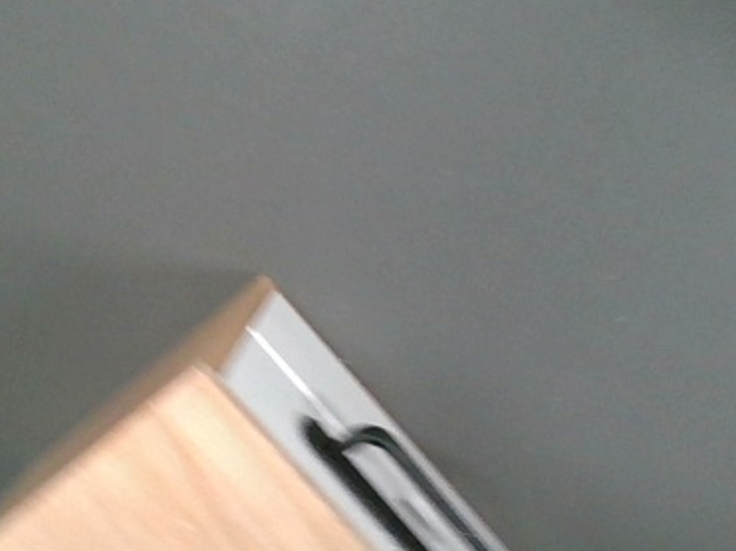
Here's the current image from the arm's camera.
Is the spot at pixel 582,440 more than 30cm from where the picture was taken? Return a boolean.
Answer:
True
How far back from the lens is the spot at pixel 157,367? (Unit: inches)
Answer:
The spot at pixel 157,367 lies at roughly 21.6in from the camera.
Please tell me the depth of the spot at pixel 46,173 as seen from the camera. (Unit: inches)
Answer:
From the lens, the spot at pixel 46,173 is about 21.4in away.
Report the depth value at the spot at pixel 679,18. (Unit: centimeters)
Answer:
The estimated depth of the spot at pixel 679,18 from the camera is 51.6cm.
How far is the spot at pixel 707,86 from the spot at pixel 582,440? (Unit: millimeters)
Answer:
The real-world distance between the spot at pixel 707,86 and the spot at pixel 582,440 is approximately 259mm.
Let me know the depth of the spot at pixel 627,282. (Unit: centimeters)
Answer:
The depth of the spot at pixel 627,282 is 55.2cm.
